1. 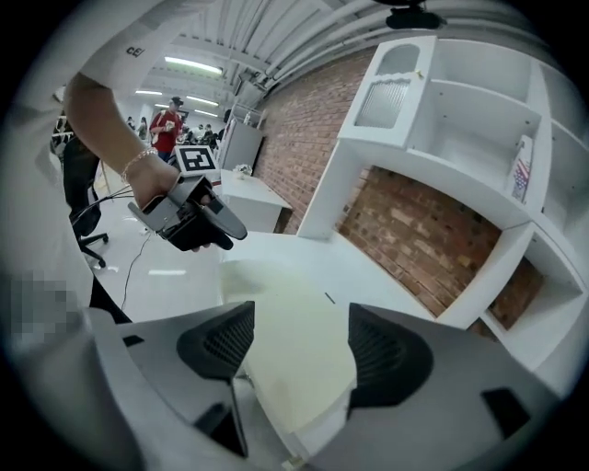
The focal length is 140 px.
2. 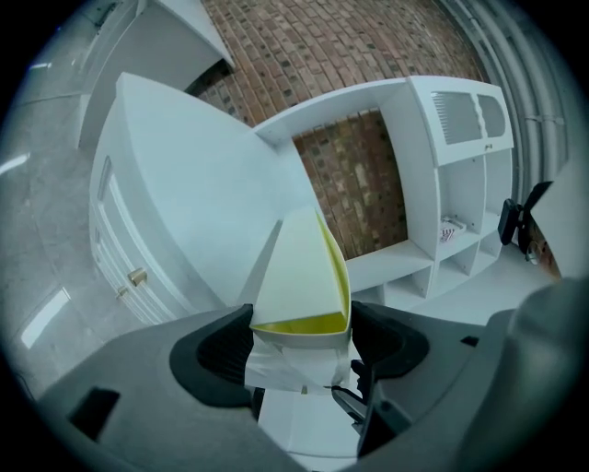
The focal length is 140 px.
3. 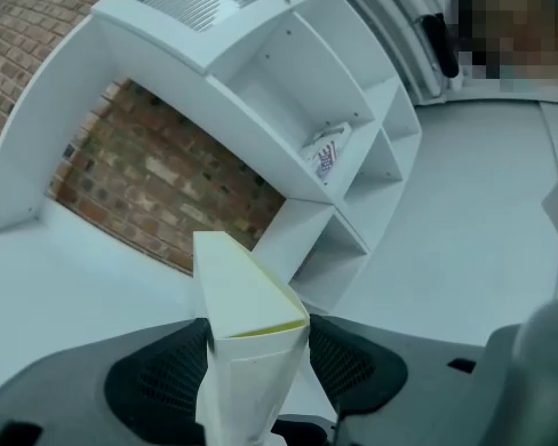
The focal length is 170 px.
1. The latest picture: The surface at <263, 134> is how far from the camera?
32.4 cm.
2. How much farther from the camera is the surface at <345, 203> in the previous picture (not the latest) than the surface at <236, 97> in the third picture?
43.2 cm.
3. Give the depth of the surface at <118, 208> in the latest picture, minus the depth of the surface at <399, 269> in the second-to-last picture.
-12.6 cm.
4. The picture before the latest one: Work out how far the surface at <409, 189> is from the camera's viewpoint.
49.9 cm.
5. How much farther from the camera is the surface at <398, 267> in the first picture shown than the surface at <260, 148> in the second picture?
19.2 cm.
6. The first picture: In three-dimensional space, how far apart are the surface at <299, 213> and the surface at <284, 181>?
48.0 cm.
